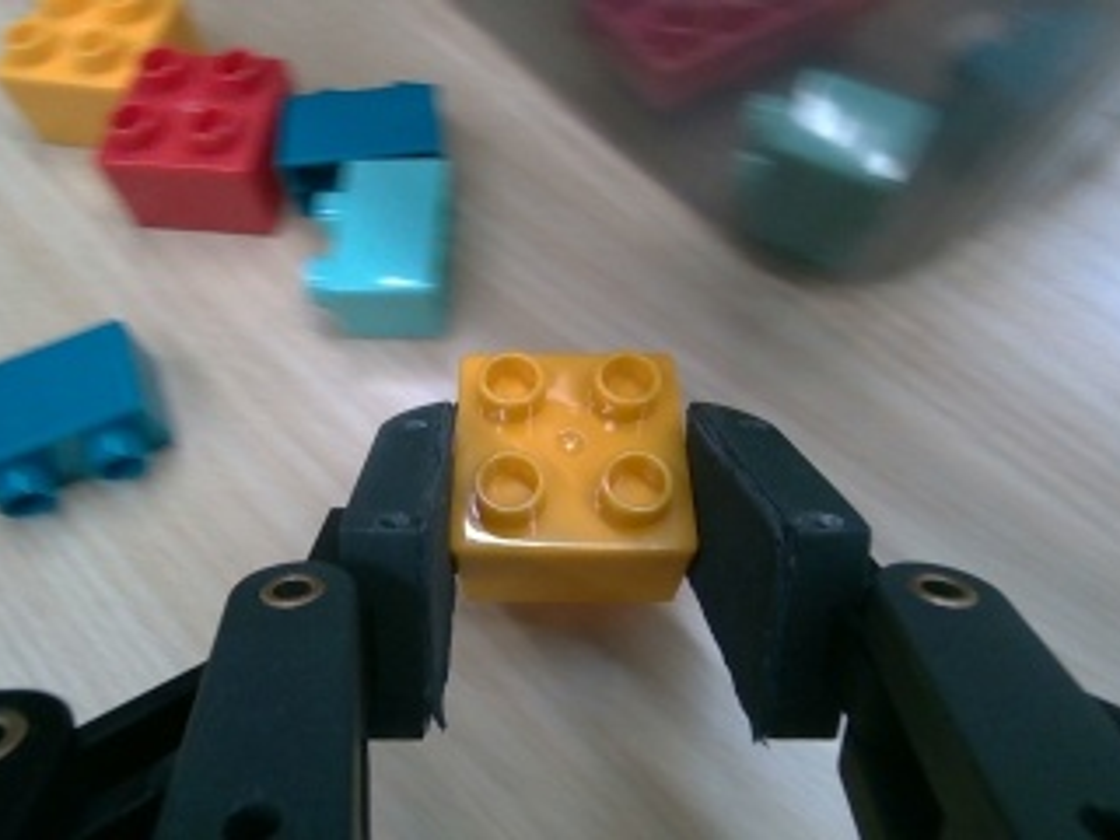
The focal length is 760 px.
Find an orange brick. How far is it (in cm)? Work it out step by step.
Position in the image: (568, 477)
Edge pixels: (574, 355), (574, 603)
Span in pixels = 603 - 355 = 248 px
Physical span ≈ 3.1 cm
Distance from the camera = focal length * physical span / span in pixels = 760 * 3.1 / 248 = 9.5 cm
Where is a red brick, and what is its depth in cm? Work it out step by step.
Position in the image: (190, 134)
Edge pixels: (187, 230), (198, 55)
Span in pixels = sqrt((198 - 187)^2 + (230 - 55)^2) = 175 px
Physical span ≈ 3.5 cm
Distance from the camera = focal length * physical span / span in pixels = 760 * 3.5 / 175 = 15.2 cm
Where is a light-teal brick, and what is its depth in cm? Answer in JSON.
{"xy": [383, 246], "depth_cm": 13.6}
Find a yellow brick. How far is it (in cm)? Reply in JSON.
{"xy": [89, 57], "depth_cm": 15.5}
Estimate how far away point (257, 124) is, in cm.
14.7
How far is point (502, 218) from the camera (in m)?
0.157
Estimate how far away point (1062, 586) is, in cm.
11.9
